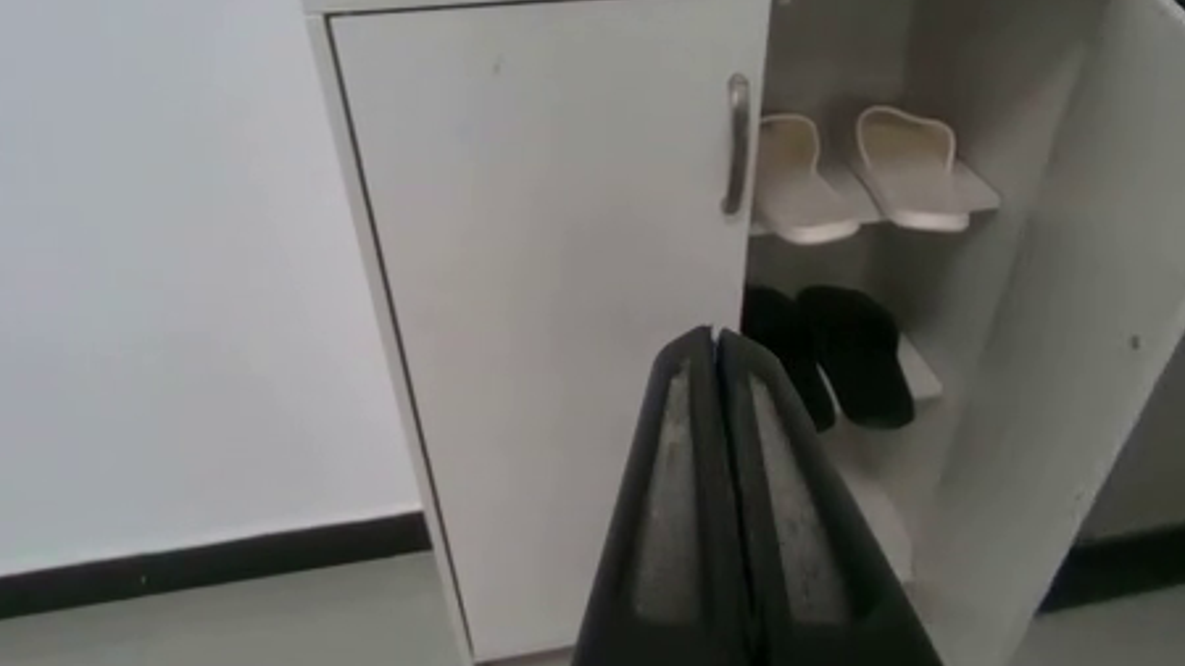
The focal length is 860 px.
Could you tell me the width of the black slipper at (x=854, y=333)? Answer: roughly 9 centimeters
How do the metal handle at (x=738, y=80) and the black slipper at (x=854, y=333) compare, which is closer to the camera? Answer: the metal handle
